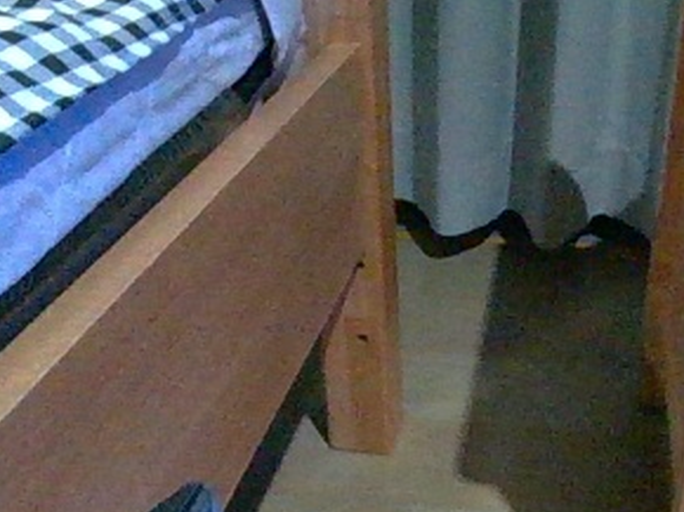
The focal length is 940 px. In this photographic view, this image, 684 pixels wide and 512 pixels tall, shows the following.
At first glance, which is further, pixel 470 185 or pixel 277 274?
pixel 470 185

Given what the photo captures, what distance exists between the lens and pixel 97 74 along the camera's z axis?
40.5 cm

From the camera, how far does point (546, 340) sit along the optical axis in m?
0.99

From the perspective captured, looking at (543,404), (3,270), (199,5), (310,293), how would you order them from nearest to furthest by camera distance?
(3,270) → (199,5) → (310,293) → (543,404)

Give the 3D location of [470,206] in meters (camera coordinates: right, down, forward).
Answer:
(0.147, -0.056, 1.072)

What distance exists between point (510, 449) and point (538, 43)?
0.43m

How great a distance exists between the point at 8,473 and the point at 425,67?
2.582ft

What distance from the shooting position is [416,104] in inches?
41.45

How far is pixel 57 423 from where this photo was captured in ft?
1.12

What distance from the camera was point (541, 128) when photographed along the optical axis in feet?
3.38

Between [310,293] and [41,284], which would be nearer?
[41,284]

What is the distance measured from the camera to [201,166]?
0.50m

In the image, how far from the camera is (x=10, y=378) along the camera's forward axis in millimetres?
331

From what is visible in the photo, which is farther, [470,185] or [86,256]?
[470,185]

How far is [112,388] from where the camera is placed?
0.38 meters

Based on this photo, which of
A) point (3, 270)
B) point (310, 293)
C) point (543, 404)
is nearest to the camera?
point (3, 270)

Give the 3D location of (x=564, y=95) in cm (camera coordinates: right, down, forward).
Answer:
(23.8, -17.2, 99.7)

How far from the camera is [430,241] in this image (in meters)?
1.19

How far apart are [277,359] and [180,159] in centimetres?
12.9

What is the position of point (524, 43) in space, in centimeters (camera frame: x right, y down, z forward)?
(19.7, -22.8, 101.2)

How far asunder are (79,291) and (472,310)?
71.0 centimetres

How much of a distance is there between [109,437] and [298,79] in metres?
0.31

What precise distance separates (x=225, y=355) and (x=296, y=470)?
37.7 cm
